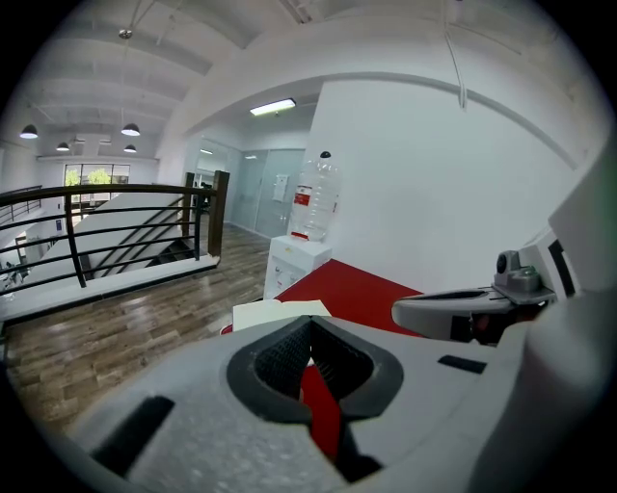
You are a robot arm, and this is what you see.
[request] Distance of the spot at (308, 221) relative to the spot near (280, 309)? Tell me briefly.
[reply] Approximately 50.5 centimeters.
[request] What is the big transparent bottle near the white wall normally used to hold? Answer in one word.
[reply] Water
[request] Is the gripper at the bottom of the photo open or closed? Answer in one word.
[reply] Open
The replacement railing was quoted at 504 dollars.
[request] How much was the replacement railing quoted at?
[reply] The replacement railing was quoted at 504 dollars.
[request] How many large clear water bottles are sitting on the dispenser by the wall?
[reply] There is one large clear bottle on it.
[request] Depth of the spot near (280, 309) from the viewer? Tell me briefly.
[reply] Around 40.5 centimeters.
